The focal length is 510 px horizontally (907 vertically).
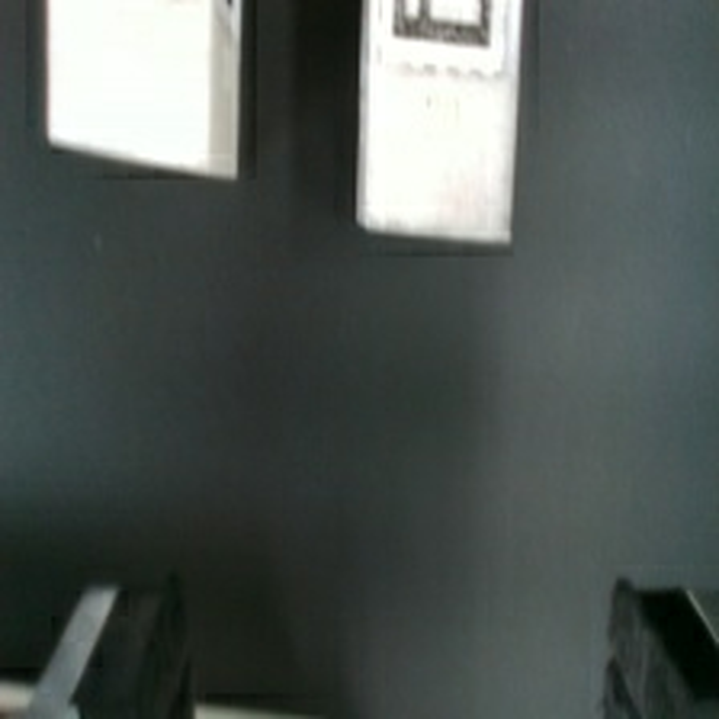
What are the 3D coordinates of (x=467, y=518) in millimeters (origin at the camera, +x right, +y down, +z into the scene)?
(29, 26, 141)

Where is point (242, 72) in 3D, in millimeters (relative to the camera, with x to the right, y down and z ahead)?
(-30, -39, 126)

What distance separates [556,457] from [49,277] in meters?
0.136

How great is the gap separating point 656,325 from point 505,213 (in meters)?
0.064

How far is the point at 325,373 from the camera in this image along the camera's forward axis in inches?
5.31

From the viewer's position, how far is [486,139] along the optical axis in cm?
10.2

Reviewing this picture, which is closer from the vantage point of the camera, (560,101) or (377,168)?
(377,168)

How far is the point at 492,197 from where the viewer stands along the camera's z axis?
0.103 m

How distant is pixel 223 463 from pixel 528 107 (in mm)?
96

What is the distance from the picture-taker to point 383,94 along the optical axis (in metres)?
0.101

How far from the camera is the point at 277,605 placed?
140mm

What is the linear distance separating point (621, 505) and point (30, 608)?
0.162 metres

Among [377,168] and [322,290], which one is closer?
[377,168]

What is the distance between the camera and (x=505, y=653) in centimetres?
14.6

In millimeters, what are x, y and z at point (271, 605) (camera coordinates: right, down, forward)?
(-26, 39, 140)

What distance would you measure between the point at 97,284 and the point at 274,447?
1.97 inches

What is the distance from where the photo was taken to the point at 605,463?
143 mm

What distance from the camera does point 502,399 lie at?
139mm

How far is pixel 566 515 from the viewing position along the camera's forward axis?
0.143 metres

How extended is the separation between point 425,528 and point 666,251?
0.078 metres
